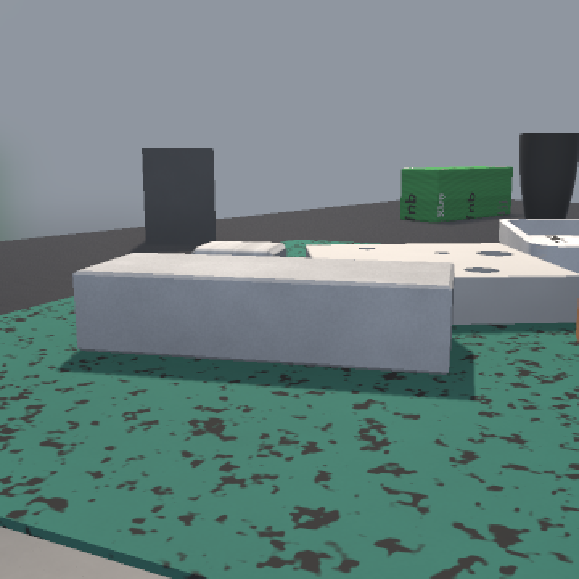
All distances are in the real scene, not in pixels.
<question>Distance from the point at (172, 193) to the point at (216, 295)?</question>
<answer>about 28.0 centimeters</answer>
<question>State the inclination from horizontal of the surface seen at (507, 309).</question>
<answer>about 90 degrees</answer>
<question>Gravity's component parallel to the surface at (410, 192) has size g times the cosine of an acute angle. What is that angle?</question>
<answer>about 0 degrees</answer>
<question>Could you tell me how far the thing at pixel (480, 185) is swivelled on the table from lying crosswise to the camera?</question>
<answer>about 43 degrees</answer>
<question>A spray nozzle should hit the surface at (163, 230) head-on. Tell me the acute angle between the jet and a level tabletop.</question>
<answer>about 0 degrees</answer>
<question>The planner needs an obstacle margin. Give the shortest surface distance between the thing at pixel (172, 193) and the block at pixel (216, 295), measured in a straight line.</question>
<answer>about 22.3 centimeters</answer>
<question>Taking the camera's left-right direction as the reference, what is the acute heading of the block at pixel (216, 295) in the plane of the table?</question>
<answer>about 14 degrees</answer>
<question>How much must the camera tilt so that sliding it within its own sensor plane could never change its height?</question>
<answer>about 79 degrees</answer>
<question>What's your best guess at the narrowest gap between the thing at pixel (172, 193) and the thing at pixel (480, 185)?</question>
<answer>about 18.5 centimeters</answer>
